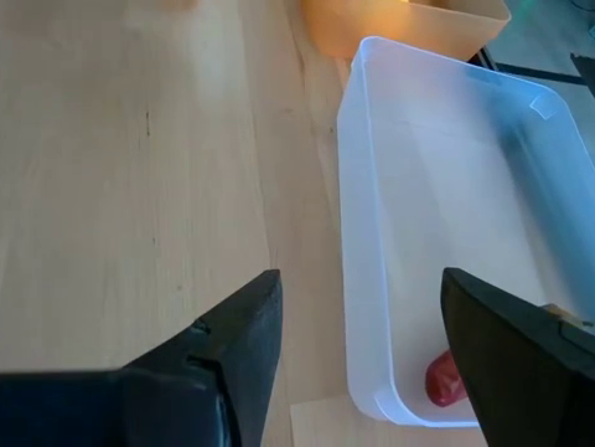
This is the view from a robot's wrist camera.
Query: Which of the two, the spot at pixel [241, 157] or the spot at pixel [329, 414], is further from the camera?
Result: The spot at pixel [241, 157], it's more distant.
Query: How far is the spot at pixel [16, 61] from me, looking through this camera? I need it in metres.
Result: Approximately 0.276 m.
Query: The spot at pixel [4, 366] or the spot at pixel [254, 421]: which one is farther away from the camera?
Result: I think the spot at pixel [4, 366].
